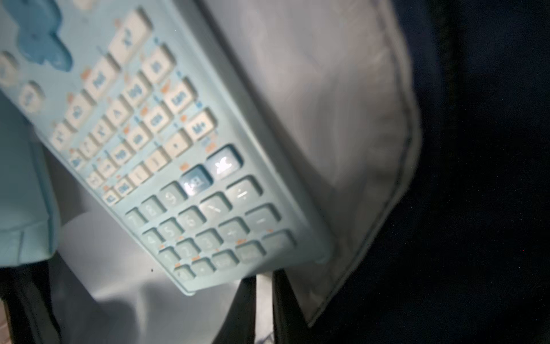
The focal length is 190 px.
In camera coordinates, the spot at pixel column 234, row 134 has a depth of 6.0 cm.
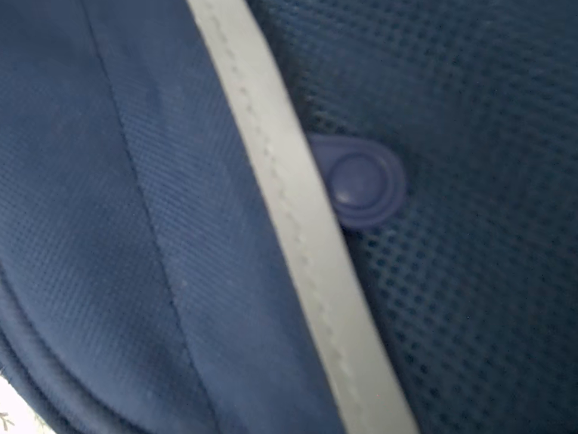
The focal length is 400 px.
In camera coordinates, the spot at pixel column 399, row 117 has a depth of 7.2 cm.
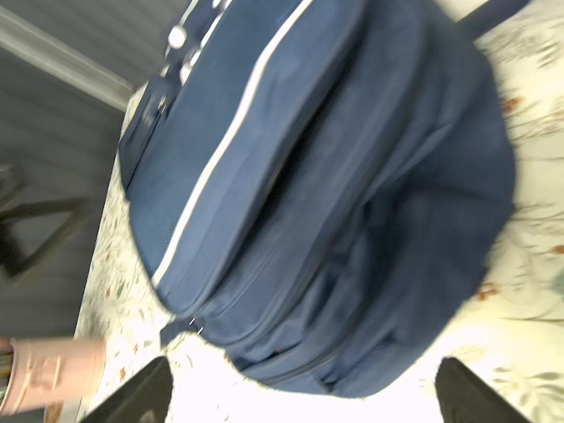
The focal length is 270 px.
In camera coordinates, the spot at pixel column 73, row 47 has a depth of 69.8 cm.
